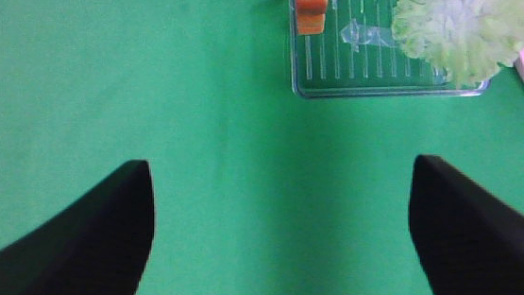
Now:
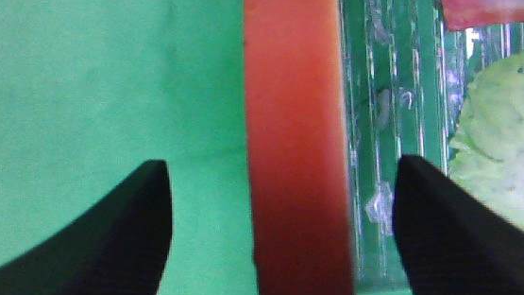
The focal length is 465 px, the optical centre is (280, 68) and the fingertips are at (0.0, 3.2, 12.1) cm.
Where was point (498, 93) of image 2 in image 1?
out of view
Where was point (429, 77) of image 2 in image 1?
out of view
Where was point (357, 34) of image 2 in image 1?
out of view
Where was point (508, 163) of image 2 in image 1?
[427, 4]
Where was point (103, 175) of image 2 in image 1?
[179, 6]
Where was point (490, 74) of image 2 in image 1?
out of view
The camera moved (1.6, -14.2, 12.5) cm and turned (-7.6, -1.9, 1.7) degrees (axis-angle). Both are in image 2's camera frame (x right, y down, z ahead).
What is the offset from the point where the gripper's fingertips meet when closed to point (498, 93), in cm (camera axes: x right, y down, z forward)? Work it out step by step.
Same point in image 1: out of view, so can't triangulate
Depth by eye ≈ 21.1 cm
Right of the camera = (x - centre x) * depth / focal length = (498 - 280) * 21.1 / 465 = 9.9 cm
Down from the camera = (y - centre y) * depth / focal length = (93 - 68) * 21.1 / 465 = 1.1 cm
Offset = (right, down, depth) - fingertips = (9.9, 1.1, 21.1) - (0.0, 3.2, 12.1) = (9.9, -2.1, 9.0) cm
Between the fingers? no
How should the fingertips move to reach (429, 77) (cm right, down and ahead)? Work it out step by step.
Same point in image 1: out of view, so can't triangulate
Depth by eye ≈ 22.6 cm
Right of the camera = (x - centre x) * depth / focal length = (429 - 280) * 22.6 / 465 = 7.2 cm
Down from the camera = (y - centre y) * depth / focal length = (77 - 68) * 22.6 / 465 = 0.4 cm
Offset = (right, down, depth) - fingertips = (7.2, 0.4, 22.6) - (0.0, 3.2, 12.1) = (7.2, -2.8, 10.5) cm
Between the fingers? no
